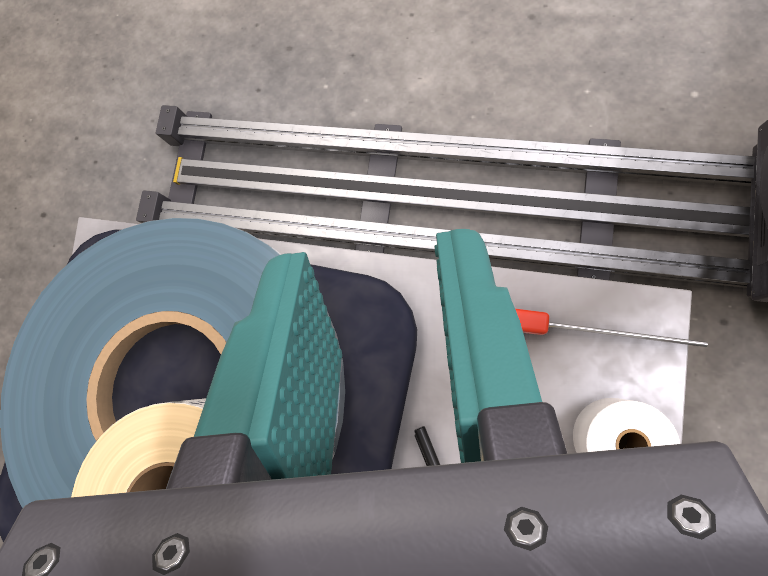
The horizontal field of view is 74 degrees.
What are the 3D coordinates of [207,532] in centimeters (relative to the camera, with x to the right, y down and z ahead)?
(-2.2, 3.1, 6.4)

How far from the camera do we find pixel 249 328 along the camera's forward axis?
10.2cm

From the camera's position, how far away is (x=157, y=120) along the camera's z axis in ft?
3.928

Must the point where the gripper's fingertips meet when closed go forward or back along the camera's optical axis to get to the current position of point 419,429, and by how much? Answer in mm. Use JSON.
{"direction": "forward", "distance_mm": 421}

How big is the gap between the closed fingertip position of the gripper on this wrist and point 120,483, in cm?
42.8

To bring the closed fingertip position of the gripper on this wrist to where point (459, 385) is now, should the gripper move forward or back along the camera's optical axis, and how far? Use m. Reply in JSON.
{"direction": "back", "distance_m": 0.048}

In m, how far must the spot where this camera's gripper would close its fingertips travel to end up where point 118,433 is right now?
0.423

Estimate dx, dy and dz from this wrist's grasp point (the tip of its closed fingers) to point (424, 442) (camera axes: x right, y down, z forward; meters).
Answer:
(0.044, 0.164, 0.418)

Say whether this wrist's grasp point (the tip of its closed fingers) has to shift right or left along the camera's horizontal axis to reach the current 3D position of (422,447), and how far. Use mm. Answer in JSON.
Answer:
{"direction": "right", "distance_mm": 42}

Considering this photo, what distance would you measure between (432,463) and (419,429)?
38mm

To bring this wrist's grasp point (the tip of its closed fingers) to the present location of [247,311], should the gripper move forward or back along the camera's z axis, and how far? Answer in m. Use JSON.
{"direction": "forward", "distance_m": 0.422}

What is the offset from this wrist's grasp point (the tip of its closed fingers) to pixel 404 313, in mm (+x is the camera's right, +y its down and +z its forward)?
(22, 25, 425)

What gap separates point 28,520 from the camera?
70 mm

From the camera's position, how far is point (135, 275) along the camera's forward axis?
580 millimetres

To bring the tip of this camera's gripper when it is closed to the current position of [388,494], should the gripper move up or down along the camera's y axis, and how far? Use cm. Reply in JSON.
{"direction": "down", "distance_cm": 2.3}

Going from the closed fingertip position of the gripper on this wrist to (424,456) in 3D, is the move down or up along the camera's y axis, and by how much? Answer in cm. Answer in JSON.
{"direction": "down", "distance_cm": 18.0}

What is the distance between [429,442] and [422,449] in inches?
0.42

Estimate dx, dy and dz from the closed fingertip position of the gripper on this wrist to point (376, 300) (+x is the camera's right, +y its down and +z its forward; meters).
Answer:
(-0.008, 0.011, 0.430)

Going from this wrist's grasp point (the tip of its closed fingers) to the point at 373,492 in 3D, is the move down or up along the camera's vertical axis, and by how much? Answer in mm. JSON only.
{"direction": "down", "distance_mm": 23}
